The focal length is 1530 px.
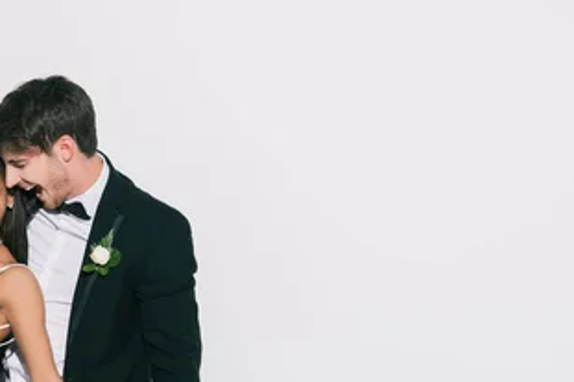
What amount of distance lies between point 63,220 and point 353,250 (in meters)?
1.38

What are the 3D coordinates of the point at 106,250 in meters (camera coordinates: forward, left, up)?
(3.67, 0.44, -0.14)

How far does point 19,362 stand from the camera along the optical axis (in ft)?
12.3

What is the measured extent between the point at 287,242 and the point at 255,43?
640 millimetres

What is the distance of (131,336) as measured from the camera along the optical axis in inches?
150

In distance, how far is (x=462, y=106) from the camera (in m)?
4.94

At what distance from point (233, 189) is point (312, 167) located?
0.26 meters

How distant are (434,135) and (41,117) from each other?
1.72m

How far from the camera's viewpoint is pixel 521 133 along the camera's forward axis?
496cm

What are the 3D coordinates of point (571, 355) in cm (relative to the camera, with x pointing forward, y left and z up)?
(506, -93, -54)

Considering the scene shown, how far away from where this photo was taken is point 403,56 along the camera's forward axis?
16.1 ft

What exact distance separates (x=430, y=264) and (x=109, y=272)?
1.54m

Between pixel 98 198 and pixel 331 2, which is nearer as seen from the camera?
pixel 98 198

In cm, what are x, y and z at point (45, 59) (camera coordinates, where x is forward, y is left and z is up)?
(469, 75, 41)

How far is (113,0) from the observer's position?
4740mm

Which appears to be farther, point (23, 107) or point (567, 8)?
point (567, 8)

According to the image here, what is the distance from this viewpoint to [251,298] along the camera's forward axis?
490 centimetres

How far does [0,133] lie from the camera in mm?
3559

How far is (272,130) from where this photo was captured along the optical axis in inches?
190

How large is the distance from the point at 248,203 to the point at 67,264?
1163 mm

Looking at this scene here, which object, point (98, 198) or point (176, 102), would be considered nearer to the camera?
point (98, 198)
